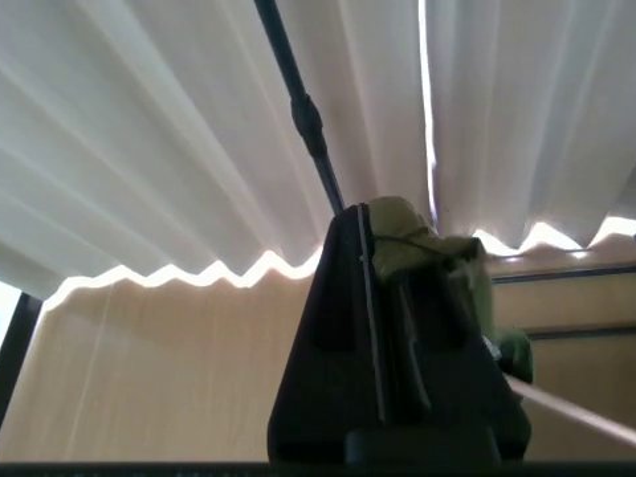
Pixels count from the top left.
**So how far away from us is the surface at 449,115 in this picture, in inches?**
About 30.4 inches.

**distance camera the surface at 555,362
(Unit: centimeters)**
About 106.0 centimeters.

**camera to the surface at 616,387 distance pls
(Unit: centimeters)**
About 100.1 centimeters.

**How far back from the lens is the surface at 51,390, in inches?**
About 55.2 inches.

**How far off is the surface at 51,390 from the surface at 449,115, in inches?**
About 55.9 inches.

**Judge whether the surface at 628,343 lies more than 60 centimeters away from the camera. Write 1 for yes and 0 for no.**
1

